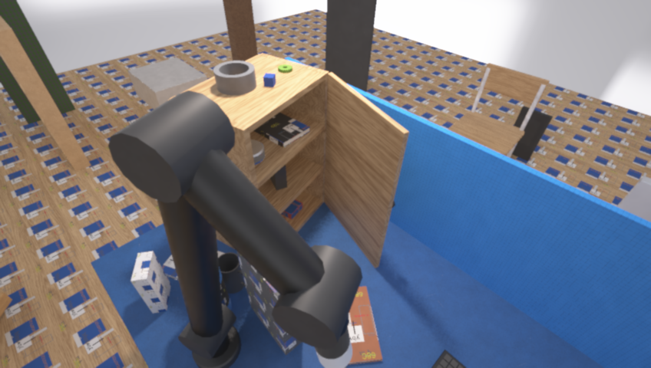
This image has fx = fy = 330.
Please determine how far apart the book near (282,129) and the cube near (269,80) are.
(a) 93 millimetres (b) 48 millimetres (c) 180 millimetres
c
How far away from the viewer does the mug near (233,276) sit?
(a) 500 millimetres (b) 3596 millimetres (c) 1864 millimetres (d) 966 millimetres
d
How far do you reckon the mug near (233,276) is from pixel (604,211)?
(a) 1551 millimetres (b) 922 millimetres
b
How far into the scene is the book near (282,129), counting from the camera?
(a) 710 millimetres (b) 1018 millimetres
b
